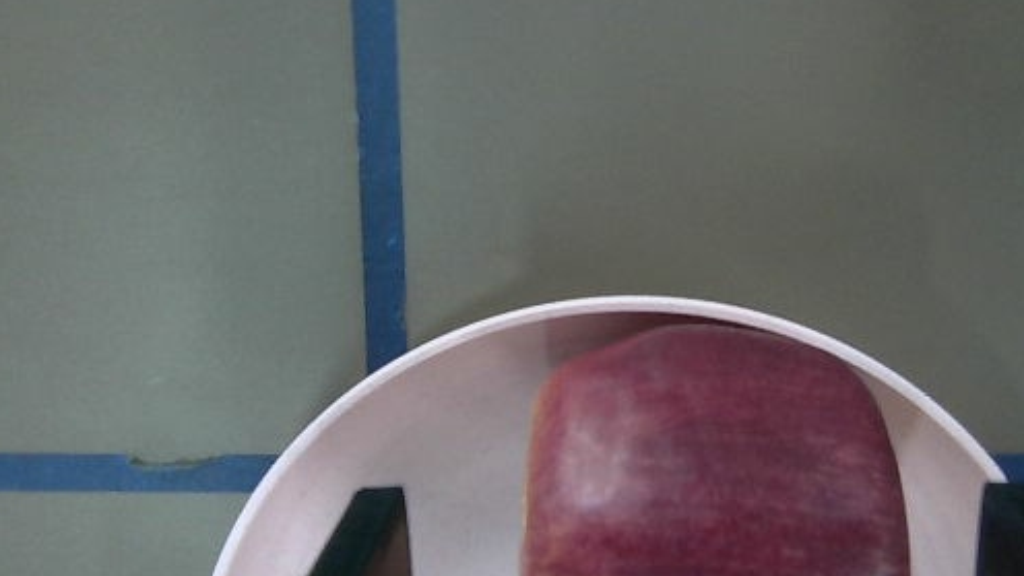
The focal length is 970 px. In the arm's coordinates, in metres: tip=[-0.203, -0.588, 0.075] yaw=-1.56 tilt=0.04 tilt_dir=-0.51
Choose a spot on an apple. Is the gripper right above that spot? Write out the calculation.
Apple: pixel (715, 523)
Going straight down, the gripper lands at: (691, 515)
Error right in the image ≈ 0.003 m
Error up in the image ≈ 0.000 m
Image right, in the arm's axes = (cos(yaw), sin(yaw)) = (cos(-1.56), sin(-1.56)) = (0.011, -1.000)
Image up, in the arm's axes = (-sin(yaw), cos(yaw)) = (1.000, 0.011)
Move = error right * image right + error up * image up = 0.003 * (0.011, -1.000) + 0.000 * (1.000, 0.011) = (0.000, -0.003) m
Goal = tip + move = (-0.203, -0.588) + (0.000, -0.003) = (-0.203, -0.591) m
Length of the move = sqrt(0.000^2 + (-0.003)^2) = 0.003 m
Lined up (within 0.02 m)? 0.003 < 0.02, so yes
